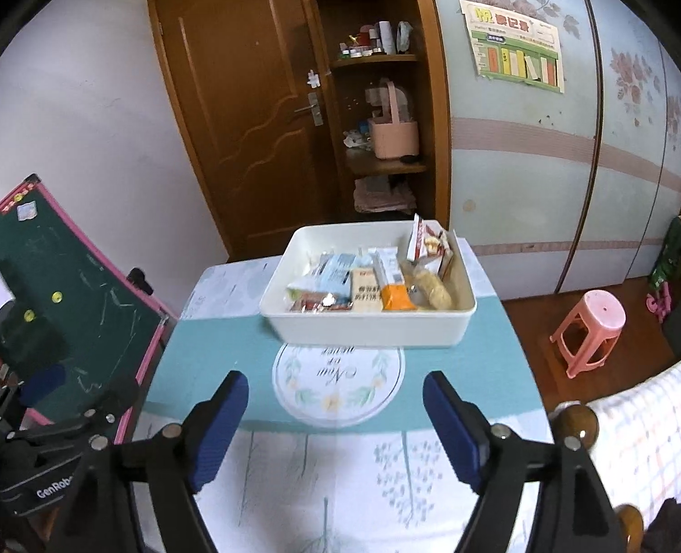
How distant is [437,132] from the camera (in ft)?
2.50

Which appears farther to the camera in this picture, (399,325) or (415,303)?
(415,303)

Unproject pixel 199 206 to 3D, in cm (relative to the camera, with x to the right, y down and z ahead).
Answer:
(-86.1, -44.6, 151.3)

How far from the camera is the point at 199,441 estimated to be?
0.07 m

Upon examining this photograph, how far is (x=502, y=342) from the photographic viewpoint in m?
0.38

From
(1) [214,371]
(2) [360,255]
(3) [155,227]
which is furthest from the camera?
(3) [155,227]

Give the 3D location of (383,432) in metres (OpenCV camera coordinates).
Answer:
(0.056, 0.196, 0.308)

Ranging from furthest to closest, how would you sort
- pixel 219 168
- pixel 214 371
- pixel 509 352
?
pixel 219 168 → pixel 214 371 → pixel 509 352

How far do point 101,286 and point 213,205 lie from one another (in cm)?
116.8

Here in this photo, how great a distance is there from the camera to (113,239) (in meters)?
0.84

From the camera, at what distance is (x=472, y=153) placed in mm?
815

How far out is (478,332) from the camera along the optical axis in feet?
1.32

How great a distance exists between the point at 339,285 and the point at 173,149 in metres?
1.41

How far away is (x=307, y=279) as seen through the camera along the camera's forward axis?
1.587 feet

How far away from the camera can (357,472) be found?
271mm

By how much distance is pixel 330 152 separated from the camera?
142.8cm

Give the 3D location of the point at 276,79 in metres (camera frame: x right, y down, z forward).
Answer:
(-0.326, -1.047, 1.155)

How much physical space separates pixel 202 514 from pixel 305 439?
19.1cm

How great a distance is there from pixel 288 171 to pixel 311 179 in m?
0.14

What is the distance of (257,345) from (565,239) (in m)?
1.39

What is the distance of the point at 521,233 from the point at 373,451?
1113 millimetres

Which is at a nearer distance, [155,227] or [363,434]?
[363,434]
